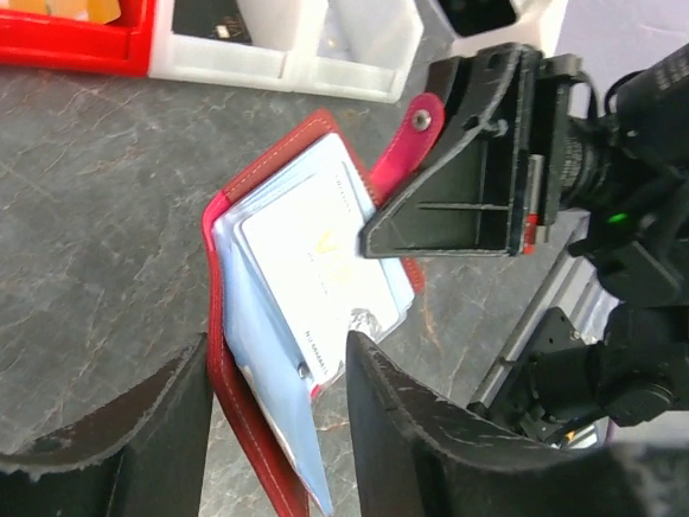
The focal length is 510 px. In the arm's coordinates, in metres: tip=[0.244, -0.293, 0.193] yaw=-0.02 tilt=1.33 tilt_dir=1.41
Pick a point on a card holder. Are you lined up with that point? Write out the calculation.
Card holder: at (415, 136)
Where the gripper would land if lowered vertically: (128, 421)
Gap right in the picture ~ 0.080 m
Gap up in the picture ~ 0.115 m
Picture right, in the arm's axes = (cos(yaw), sin(yaw)) = (cos(-0.02), sin(-0.02)) = (1.000, -0.020)
Picture up, in the arm's axes = (-sin(yaw), cos(yaw)) = (0.020, 1.000)
Move = gap right * picture right + gap up * picture up = 0.080 * (1.000, -0.020) + 0.115 * (0.020, 1.000) = (0.082, 0.113) m
New position = tip + move = (0.244, -0.293) + (0.082, 0.113) = (0.326, -0.180) m
Distance to move = sqrt(0.082**2 + 0.113**2) = 0.140 m
Lined up (within 0.02 m)? 0.140 >= 0.02, so no
